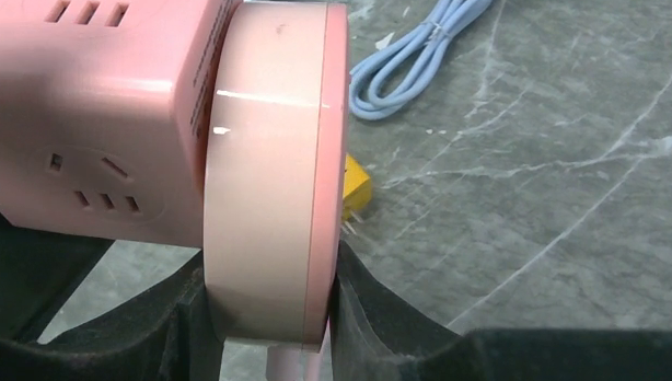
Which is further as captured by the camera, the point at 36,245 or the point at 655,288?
the point at 655,288

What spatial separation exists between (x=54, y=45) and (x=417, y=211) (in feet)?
1.04

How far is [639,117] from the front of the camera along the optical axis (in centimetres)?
38.5

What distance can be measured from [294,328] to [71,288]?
68mm

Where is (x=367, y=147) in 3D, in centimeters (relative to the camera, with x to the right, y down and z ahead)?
(2.5, -3.6, 39.6)

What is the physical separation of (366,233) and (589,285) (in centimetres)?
16.3

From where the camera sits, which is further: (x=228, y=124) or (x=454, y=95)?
(x=454, y=95)

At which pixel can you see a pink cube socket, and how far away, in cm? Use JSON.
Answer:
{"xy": [65, 82], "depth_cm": 8.1}

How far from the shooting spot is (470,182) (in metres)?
0.38

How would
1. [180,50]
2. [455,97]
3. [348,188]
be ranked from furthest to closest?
[455,97], [348,188], [180,50]

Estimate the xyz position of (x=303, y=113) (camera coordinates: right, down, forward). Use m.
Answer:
(-0.007, -0.016, 0.100)

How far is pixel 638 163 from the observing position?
37.5 centimetres

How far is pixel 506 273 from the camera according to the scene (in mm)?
360

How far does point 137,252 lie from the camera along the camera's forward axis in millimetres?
387

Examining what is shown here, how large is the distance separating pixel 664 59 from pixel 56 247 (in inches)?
17.69

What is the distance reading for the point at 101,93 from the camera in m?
0.08

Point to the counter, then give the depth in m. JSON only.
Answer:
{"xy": [590, 148], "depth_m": 0.382}

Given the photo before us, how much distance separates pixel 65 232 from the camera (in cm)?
12.2

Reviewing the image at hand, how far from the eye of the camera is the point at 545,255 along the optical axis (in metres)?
0.36
